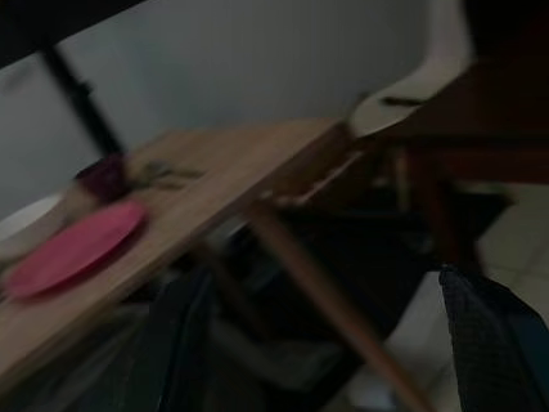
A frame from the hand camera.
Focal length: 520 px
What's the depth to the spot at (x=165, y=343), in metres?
0.081 m
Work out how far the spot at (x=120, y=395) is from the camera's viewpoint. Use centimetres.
7.2 cm
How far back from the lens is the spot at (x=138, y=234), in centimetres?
68.1 cm
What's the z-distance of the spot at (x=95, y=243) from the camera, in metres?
0.754 m
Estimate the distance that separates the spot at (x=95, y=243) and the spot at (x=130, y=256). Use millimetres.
155 mm
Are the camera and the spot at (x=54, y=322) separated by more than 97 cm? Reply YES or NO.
NO
